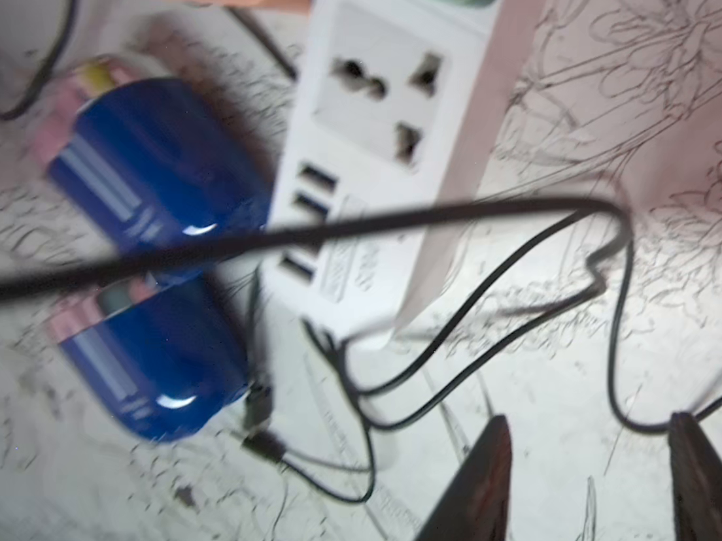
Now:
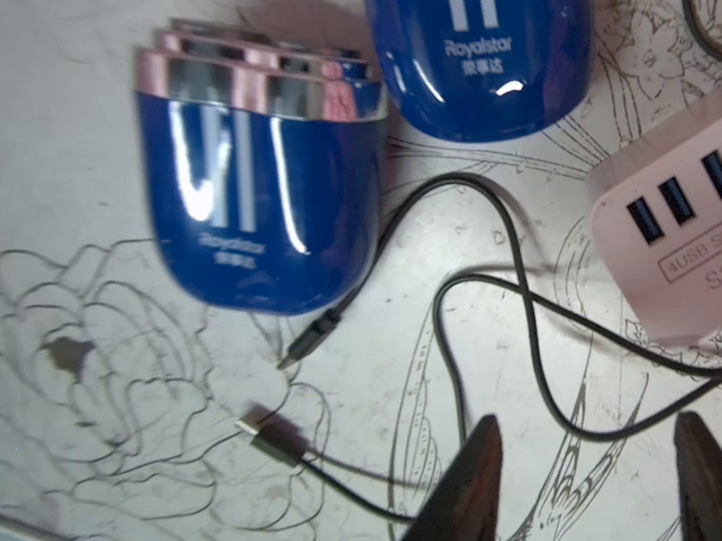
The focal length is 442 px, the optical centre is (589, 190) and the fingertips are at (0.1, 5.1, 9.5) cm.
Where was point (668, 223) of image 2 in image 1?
[311, 259]
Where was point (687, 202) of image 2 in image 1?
[311, 236]
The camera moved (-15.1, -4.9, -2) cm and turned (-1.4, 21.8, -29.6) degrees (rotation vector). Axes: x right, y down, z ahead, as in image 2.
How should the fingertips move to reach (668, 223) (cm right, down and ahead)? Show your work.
Same point in image 1: (311, 259)
Lens distortion: small
With the camera's turn undone = (311, 259) rotated by (1.4, -21.8, 29.6) degrees = (-5, 10)
Shift in x = -5 − 668 = -673 px
Pixels from centre = -5 − 589 = -594 px
Depth = (focal length × move right − pixels from centre × move ahead) / shift = (442 × (-15.1) − (-594) × (-2)) / (-673) = (-6674.2 − 1188) / (-673) = -7862.2 / (-673) = 11.7 cm
Right of the camera = (x − centre x) × depth / focal length = (668 − 589) × 11.7 / 442 = 2.1 cm
Down from the camera = (y − centre y) × depth / focal length = (223 − 190) × 11.7 / 442 = 0.9 cm
From the fingertips = (right, down, depth) − fingertips = (2.1, 0.9, 11.7) − (0.1, 5.1, 9.5) = (2.0, -4.2, 2.2) cm
Between the fingers? no
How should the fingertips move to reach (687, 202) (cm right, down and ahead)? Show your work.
Same point in image 1: (311, 236)
Lens distortion: small
With the camera's turn undone = (311, 236) rotated by (1.4, -21.8, 29.6) degrees = (15, -18)
Shift in x = 15 − 687 = -672 px
Pixels from centre = 15 − 589 = -574 px
Depth = (focal length × move right − pixels from centre × move ahead) / shift = (442 × (-15.1) − (-574) × (-2)) / (-672) = (-6674.2 − 1148) / (-672) = -7822.2 / (-672) = 11.6 cm
Right of the camera = (x − centre x) × depth / focal length = (687 − 589) × 11.6 / 442 = 2.6 cm
Down from the camera = (y − centre y) × depth / focal length = (202 − 190) × 11.6 / 442 = 0.3 cm
From the fingertips = (right, down, depth) − fingertips = (2.6, 0.3, 11.6) − (0.1, 5.1, 9.5) = (2.5, -4.8, 2.1) cm
Between the fingers? no
